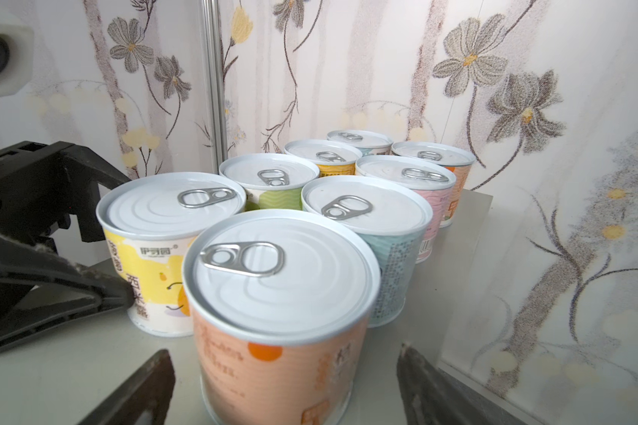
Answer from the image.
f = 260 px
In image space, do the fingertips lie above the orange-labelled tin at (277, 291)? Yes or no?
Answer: no
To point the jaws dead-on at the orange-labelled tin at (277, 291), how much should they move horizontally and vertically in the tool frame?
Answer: 0.1 cm to the left and 2.6 cm up
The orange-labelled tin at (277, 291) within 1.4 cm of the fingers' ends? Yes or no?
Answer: no
